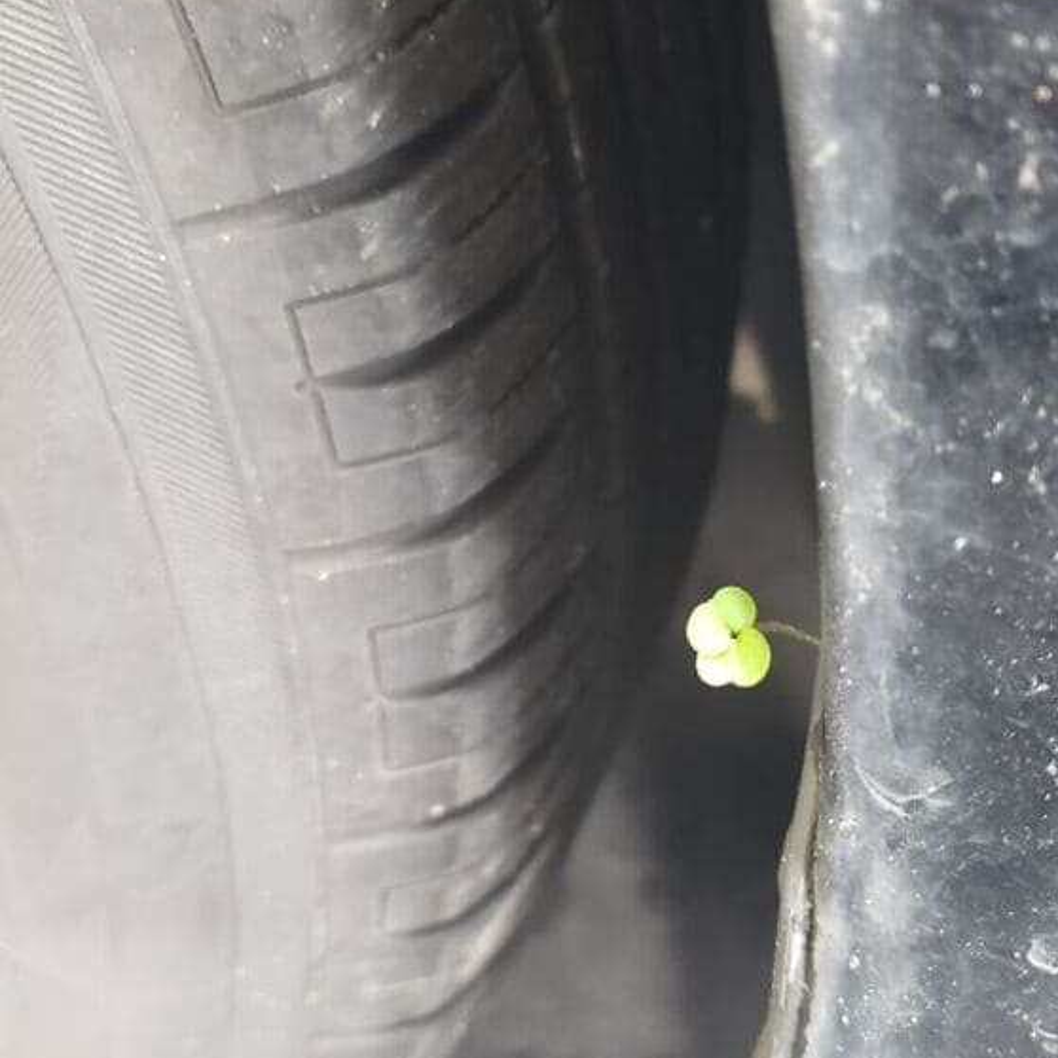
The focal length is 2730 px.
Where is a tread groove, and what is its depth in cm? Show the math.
Pixel: (357, 177)
Endpoints: (186, 234), (512, 74)
Apparent size = √((512 - 186)² + (234 - 74)²) = 363 px
Real size ≈ 4.9 cm
Depth = focal length × real size / apparent size = 2730 × 4.9 / 363 = 36.9 cm
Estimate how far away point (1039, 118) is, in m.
0.30
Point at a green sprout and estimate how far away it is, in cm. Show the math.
Pixel: (734, 639)
Endpoints: (685, 630), (816, 647)
Apparent size = √((816 - 685)² + (647 - 630)²) = 132 px
Real size ≈ 1.9 cm
Depth = focal length × real size / apparent size = 2730 × 1.9 / 132 = 39.3 cm
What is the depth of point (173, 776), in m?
0.44
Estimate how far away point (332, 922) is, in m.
0.47
